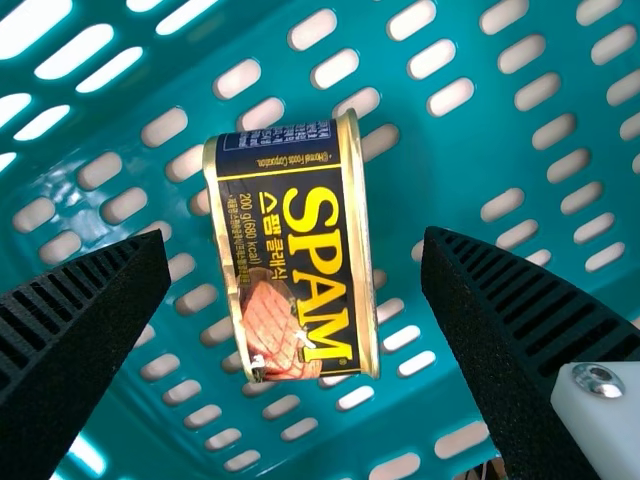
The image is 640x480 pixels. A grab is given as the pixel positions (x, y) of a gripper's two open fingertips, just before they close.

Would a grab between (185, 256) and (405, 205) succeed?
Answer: Yes

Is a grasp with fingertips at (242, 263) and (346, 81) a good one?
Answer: No

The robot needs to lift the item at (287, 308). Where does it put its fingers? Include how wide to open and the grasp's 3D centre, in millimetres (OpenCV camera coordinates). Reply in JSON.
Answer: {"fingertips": [[203, 252], [387, 231]], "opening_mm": 74, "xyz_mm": [-10, 3, 156]}

